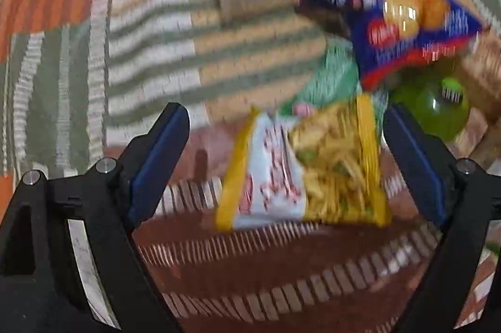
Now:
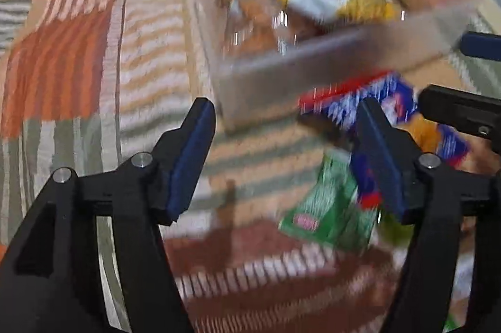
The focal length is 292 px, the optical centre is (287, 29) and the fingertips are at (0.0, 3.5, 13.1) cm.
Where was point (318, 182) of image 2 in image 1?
[319, 69]
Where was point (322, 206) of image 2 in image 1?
[324, 92]
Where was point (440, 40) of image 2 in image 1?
out of view
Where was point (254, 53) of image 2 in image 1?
out of view
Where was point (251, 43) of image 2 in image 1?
out of view
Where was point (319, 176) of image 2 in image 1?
[321, 64]
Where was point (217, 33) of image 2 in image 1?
out of view
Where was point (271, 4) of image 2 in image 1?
out of view
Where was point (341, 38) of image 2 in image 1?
out of view
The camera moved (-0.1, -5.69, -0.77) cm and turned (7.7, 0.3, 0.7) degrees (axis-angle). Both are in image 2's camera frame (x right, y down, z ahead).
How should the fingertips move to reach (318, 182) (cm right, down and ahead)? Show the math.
Match in image 1: (319, 69)
Lens distortion: too large to triangulate
Depth by eye ≈ 17.5 cm
Right of the camera ≈ 2.0 cm
Down from the camera ≈ 10.2 cm
Offset = (right, down, depth) − fingertips = (2.0, 10.2, 17.5) − (0.0, 3.5, 13.1) = (2.0, 6.7, 4.4) cm
Between the fingers? no
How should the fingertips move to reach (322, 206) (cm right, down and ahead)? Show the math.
Match in image 1: (324, 92)
Lens distortion: too large to triangulate
Depth by eye ≈ 15.7 cm
Right of the camera ≈ 2.1 cm
Down from the camera ≈ 11.1 cm
Offset = (right, down, depth) − fingertips = (2.1, 11.1, 15.7) − (0.0, 3.5, 13.1) = (2.1, 7.6, 2.6) cm
Between the fingers? no
